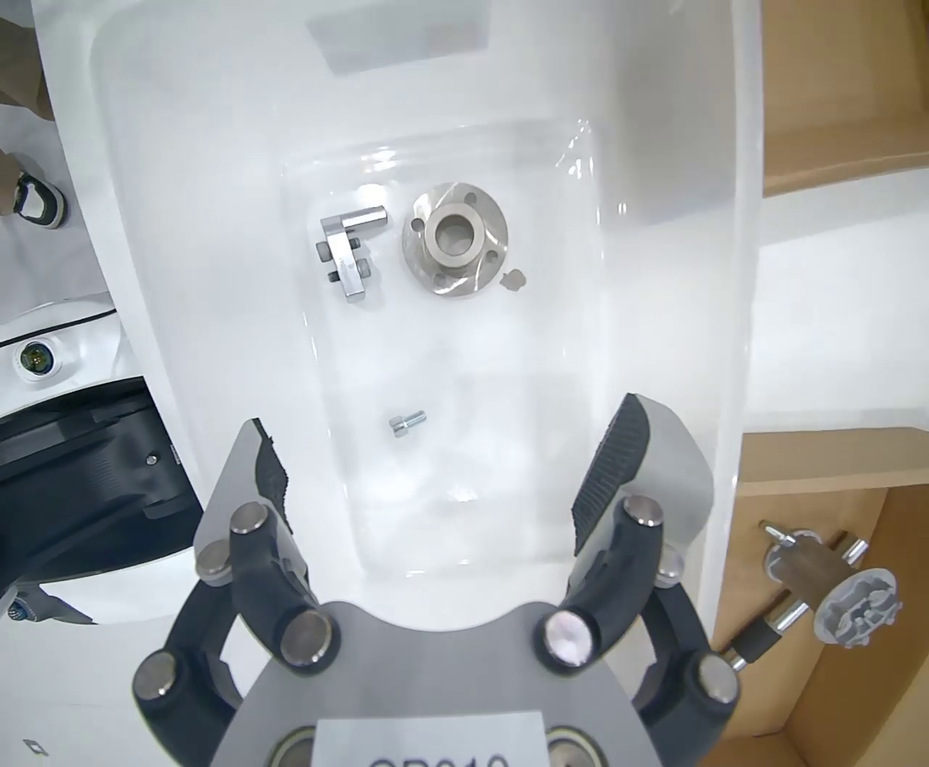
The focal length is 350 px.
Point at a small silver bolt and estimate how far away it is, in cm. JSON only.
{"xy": [405, 420], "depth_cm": 22.0}
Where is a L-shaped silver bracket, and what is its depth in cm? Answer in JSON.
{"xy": [347, 250], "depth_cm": 19.0}
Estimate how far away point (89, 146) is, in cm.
18.5
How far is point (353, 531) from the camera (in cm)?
24.5
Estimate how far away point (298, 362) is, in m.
0.214
